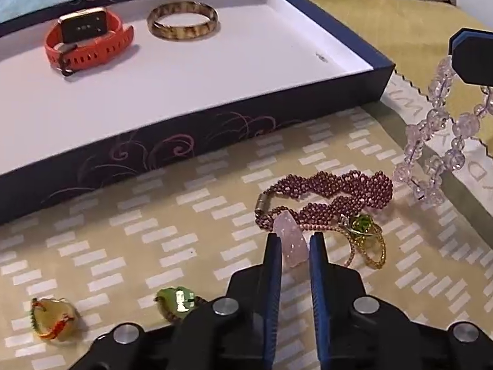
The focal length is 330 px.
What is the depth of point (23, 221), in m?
0.115
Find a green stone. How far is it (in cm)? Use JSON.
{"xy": [364, 226], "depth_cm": 15.6}
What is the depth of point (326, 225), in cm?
15.3
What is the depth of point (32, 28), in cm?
19.1
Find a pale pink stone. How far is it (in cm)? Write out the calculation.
Location: (294, 239)
Edge pixels: (281, 213), (298, 263)
Apparent span = sqrt((298 - 281)**2 + (263 - 213)**2) = 53 px
Physical span ~ 2.3 cm
Distance = focal length * physical span / apparent span = 330 * 2.3 / 53 = 14.3 cm
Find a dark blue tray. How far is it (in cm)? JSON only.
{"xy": [163, 148], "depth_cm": 14.6}
